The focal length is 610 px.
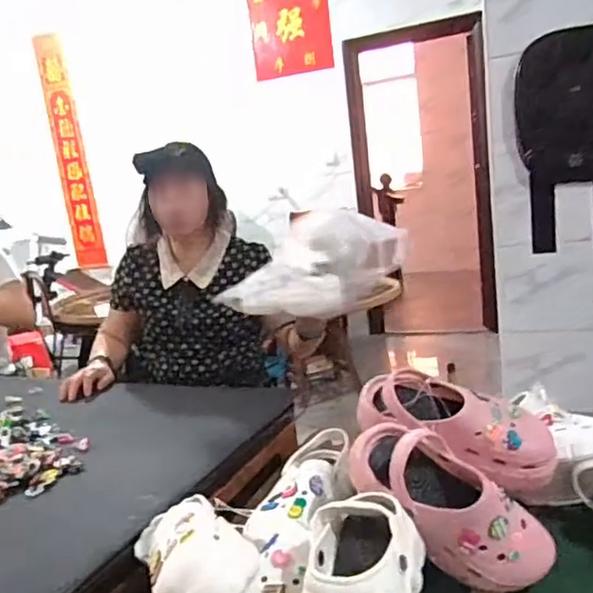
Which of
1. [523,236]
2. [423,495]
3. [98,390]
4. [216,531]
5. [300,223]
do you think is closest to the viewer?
[216,531]

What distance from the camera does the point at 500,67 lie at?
2446 mm

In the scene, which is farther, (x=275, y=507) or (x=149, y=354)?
(x=149, y=354)

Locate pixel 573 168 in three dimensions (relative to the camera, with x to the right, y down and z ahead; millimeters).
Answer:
(1088, -502, 2423)

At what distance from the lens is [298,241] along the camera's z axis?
3.656 ft

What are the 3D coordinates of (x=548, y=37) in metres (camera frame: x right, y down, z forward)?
(0.933, -0.955, 2.295)

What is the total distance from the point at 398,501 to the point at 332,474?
0.784ft

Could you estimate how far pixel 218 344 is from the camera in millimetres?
1549

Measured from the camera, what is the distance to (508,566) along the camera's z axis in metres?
0.687

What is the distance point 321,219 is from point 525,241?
5.886 feet

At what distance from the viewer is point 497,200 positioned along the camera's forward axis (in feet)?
8.724

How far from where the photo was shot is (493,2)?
2433mm

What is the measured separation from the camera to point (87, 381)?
1.343m

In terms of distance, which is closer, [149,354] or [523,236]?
[149,354]

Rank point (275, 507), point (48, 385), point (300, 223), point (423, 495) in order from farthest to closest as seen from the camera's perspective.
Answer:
1. point (48, 385)
2. point (300, 223)
3. point (275, 507)
4. point (423, 495)

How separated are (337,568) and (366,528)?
57 mm

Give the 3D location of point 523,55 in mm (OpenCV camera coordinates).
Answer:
(871, -927, 2385)

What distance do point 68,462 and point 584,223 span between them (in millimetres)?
2247

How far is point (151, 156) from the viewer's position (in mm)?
1381

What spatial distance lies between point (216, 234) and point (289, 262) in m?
0.431

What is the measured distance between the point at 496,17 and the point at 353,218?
1676 millimetres

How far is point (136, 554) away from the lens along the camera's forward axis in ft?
2.490

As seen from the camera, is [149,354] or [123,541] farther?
[149,354]
